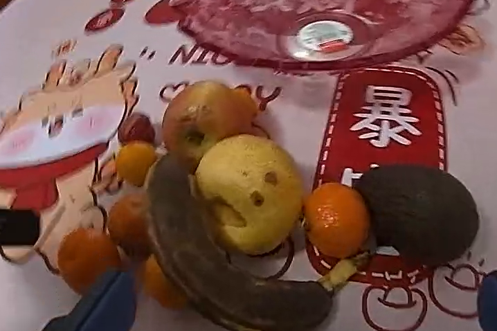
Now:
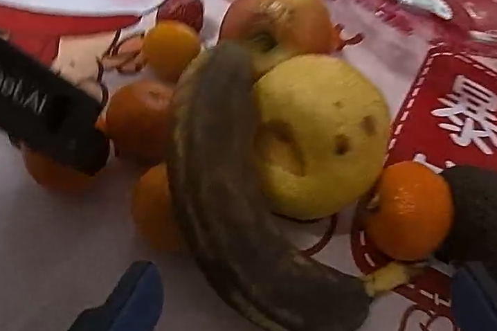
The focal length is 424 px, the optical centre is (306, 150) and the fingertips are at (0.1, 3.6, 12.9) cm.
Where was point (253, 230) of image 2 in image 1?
[218, 274]
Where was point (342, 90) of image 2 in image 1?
[247, 160]
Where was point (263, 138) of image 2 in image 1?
[214, 209]
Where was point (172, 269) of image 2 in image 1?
[181, 317]
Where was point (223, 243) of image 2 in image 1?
[200, 288]
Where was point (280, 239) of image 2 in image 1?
[241, 273]
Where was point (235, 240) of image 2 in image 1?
[207, 284]
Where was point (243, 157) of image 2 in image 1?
[197, 231]
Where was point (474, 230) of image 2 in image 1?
[386, 219]
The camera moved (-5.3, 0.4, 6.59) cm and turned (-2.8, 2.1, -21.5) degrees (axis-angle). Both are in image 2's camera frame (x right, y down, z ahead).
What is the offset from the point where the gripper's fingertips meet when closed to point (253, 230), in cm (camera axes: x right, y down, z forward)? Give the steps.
Same point in image 1: (218, 274)
Lens distortion: too large to triangulate
Depth by eye ~ 14.1 cm
Right of the camera = (x - centre x) * depth / focal length = (253 - 306) * 14.1 / 424 = -1.8 cm
Down from the camera = (y - centre y) * depth / focal length = (230 - 150) * 14.1 / 424 = 2.7 cm
Offset = (right, down, depth) - fingertips = (-1.8, 2.7, 14.1) - (0.1, 3.6, 12.9) = (-1.9, -0.9, 1.2) cm
Is that point where the fingertips would close? maybe
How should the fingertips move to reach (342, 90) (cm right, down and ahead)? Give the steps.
Same point in image 1: (247, 160)
Lens distortion: small
With the camera's turn undone = (247, 160) rotated by (2.8, -2.1, 21.5) degrees = (236, 114)
Shift in x = 236 - 342 = -106 px
Pixels from centre = 236 - 306 = -70 px
Depth = (focal length * move right - pixels from centre * move ahead) / shift = (424 * (-5.3) - (-70) * 6.59) / (-106) = (-2247.2 - (-461.3)) / (-106) = -1785.9 / (-106) = 16.8 cm
Right of the camera = (x - centre x) * depth / focal length = (342 - 306) * 16.8 / 424 = 1.4 cm
Down from the camera = (y - centre y) * depth / focal length = (90 - 150) * 16.8 / 424 = -2.4 cm
Offset = (right, down, depth) - fingertips = (1.4, -2.4, 16.8) - (0.1, 3.6, 12.9) = (1.3, -6.0, 3.9) cm
Is that point where the fingertips would close? no
